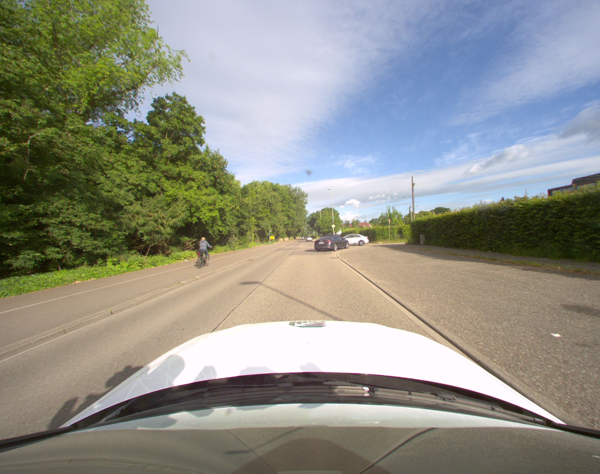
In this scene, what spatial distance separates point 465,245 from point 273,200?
145ft

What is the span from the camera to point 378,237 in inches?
1143

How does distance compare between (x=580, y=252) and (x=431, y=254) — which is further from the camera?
(x=431, y=254)

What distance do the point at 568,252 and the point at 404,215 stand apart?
117 ft

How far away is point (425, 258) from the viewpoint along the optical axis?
10875 millimetres

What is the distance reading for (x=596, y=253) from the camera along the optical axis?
677 centimetres

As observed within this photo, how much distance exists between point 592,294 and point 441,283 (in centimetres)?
260

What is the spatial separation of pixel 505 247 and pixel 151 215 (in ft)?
65.4

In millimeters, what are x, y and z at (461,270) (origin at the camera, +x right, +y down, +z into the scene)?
(5263, 1151, 7521)

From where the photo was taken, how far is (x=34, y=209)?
971 cm

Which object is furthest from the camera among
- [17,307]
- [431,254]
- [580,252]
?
[431,254]

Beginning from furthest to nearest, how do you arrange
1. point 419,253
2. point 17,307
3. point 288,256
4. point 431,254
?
1. point 288,256
2. point 419,253
3. point 431,254
4. point 17,307

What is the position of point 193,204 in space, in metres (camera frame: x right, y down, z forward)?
(-8.95, -2.51, 18.19)

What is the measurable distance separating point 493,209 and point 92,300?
15799 millimetres

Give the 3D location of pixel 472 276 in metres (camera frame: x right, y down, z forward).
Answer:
(4.97, 1.19, 6.64)

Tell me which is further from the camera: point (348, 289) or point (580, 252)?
point (580, 252)

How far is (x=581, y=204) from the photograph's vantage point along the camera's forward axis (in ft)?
23.7

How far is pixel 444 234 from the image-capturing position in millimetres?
14495

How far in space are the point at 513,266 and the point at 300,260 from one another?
9.80m

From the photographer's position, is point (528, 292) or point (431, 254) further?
point (431, 254)

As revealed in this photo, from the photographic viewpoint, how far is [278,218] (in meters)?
53.0

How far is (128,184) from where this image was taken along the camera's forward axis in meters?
14.2

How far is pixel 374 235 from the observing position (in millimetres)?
29720
